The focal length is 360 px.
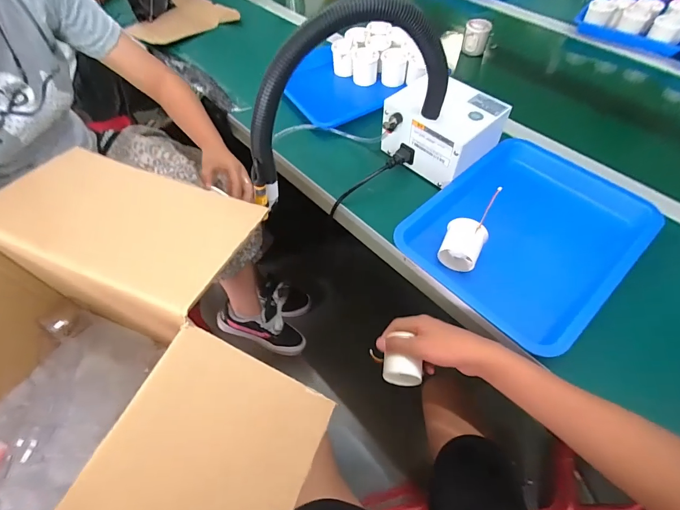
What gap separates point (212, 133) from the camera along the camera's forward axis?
0.683 m

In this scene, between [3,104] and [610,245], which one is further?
[3,104]

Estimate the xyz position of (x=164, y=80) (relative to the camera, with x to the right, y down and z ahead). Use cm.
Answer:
(-35.5, -35.2, 72.8)

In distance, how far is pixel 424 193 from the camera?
63.0 centimetres

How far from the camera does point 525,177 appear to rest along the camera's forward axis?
0.628 m

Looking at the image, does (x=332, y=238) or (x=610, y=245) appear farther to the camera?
(x=332, y=238)

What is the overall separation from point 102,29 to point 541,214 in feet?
2.808

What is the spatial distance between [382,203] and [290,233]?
75.9cm

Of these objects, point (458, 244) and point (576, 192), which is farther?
point (576, 192)

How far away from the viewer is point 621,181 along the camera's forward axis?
623 millimetres

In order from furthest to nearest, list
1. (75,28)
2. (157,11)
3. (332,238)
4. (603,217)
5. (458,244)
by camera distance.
(332,238) > (157,11) > (75,28) > (603,217) > (458,244)

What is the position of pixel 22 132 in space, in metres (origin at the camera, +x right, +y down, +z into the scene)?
(-0.559, -0.216, 0.632)

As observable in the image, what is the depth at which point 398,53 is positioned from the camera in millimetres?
752

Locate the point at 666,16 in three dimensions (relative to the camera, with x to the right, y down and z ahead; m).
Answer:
(0.779, -0.569, 0.869)

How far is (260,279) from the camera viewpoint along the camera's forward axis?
118.9cm

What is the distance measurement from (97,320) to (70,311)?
0.049 meters

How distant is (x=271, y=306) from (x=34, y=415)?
1.833 feet

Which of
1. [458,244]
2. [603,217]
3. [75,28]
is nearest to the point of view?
[458,244]

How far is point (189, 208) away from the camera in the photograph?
0.491 meters

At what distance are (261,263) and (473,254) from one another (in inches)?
38.29

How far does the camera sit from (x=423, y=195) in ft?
2.064

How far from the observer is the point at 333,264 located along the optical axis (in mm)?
1333

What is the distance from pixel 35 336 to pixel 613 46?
1409 mm
